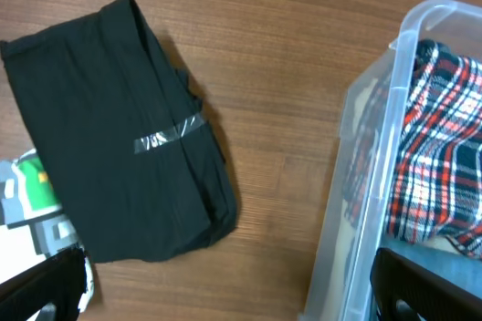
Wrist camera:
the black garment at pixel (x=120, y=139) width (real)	16.8 centimeters
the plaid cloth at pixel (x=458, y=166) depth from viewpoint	26.5 centimeters
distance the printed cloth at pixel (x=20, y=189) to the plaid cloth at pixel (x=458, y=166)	41.6 centimeters
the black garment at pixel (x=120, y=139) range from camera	28.6 centimeters
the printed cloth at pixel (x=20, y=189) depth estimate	29.1 centimeters
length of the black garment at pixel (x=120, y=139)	24.7 centimeters
